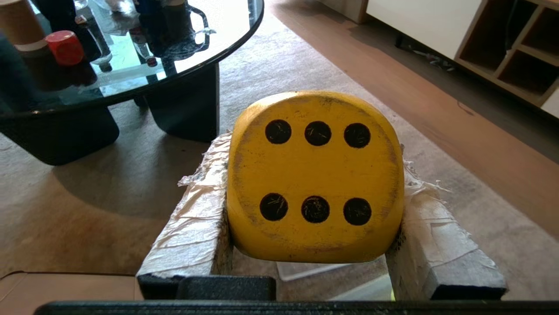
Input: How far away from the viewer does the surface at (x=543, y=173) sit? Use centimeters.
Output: About 95.4 cm.
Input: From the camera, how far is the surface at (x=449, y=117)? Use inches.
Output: About 45.3 in.
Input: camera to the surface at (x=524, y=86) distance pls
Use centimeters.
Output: About 105.4 cm.
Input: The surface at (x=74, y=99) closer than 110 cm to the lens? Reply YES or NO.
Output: YES.
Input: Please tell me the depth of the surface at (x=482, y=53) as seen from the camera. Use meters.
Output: About 1.210 m.
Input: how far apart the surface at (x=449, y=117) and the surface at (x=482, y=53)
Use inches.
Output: About 13.9 in.
